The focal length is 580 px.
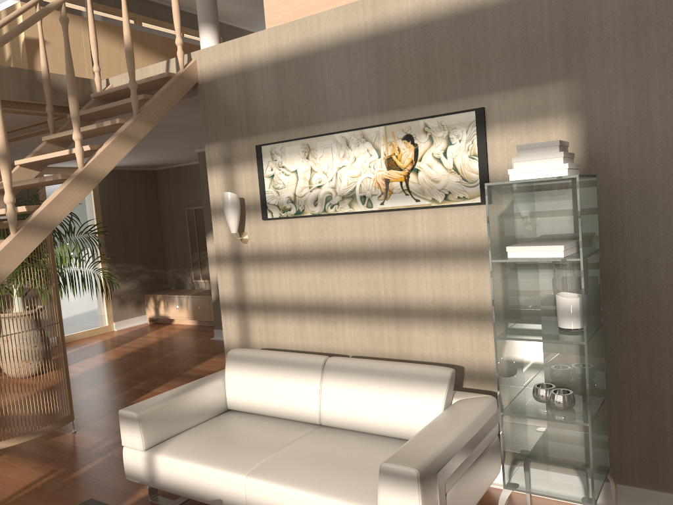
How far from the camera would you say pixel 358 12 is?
10.8 ft

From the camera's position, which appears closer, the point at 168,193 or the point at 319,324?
the point at 319,324

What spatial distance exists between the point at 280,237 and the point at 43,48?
2180mm

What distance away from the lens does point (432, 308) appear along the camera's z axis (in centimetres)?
324

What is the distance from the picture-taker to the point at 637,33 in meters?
2.55

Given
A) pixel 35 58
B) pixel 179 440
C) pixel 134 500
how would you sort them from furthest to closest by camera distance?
pixel 35 58 > pixel 134 500 > pixel 179 440

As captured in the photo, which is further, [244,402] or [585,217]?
[244,402]

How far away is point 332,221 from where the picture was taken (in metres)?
3.55

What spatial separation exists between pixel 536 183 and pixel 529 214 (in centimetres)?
14

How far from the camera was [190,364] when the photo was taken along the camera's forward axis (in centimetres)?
626

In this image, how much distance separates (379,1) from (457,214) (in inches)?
49.4

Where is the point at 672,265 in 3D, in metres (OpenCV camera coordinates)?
(1.49, 0.06, 2.58)

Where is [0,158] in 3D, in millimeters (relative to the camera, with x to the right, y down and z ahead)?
(-1695, -476, 2944)

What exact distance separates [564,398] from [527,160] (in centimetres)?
98

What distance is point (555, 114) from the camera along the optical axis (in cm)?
278

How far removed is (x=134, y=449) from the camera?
3077 mm

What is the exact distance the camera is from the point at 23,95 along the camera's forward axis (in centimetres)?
410

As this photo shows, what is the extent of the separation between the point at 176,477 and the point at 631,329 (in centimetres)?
229

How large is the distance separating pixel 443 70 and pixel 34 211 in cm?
230

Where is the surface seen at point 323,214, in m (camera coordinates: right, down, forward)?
(-0.08, -0.23, 3.56)

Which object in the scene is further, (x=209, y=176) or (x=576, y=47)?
(x=209, y=176)

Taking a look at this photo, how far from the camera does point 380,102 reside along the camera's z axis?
3282mm

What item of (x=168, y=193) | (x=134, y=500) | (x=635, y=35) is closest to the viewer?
(x=635, y=35)
